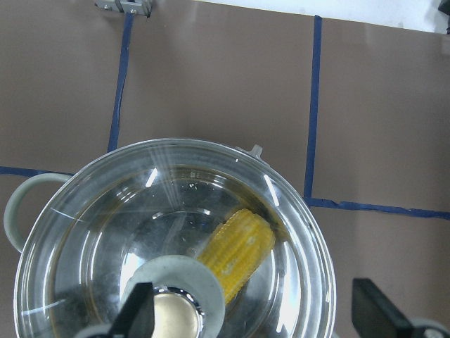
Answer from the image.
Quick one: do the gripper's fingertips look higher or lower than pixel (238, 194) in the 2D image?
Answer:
lower
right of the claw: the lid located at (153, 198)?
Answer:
no
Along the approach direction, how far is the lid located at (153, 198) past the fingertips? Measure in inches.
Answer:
7.3in
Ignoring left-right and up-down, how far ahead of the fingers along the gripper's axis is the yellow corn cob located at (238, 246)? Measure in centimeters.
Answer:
13.5cm
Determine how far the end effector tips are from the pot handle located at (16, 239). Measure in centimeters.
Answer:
20.7cm
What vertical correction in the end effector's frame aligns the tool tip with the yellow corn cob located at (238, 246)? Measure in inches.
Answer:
down 1.1in
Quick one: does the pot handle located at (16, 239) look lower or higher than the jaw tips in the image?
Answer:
higher
